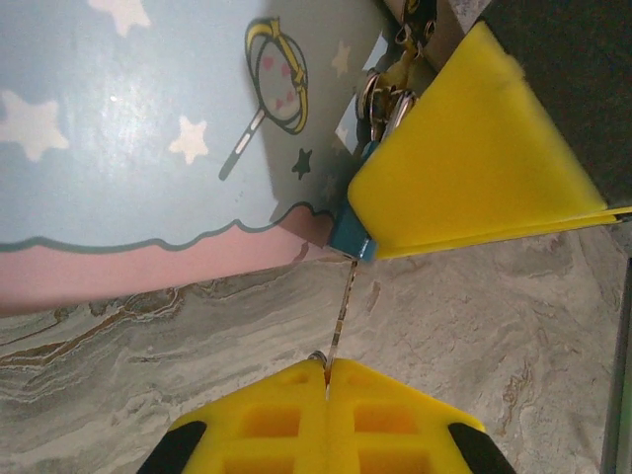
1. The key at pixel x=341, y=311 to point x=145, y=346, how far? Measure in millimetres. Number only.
99
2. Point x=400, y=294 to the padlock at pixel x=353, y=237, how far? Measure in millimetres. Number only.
168
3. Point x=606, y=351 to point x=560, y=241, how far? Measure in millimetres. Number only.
127
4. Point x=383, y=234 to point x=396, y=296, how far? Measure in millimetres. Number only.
170
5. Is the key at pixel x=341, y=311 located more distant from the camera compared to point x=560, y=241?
Nope.
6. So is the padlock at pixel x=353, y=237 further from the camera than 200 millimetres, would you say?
Nope.
